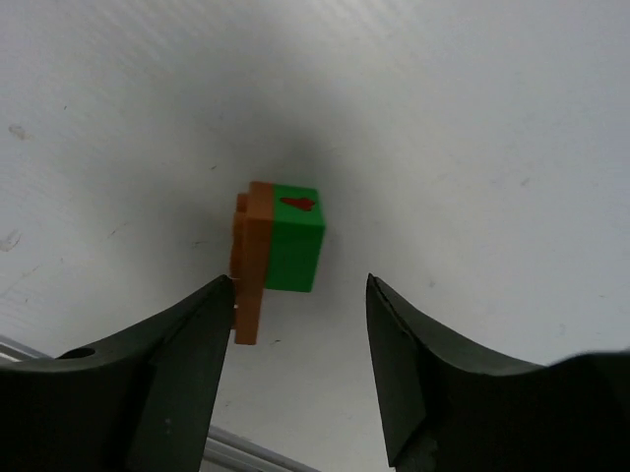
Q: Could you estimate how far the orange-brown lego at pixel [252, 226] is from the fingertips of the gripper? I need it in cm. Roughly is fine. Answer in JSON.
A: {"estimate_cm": 3}
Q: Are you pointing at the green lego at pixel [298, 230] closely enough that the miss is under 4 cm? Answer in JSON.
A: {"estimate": true}
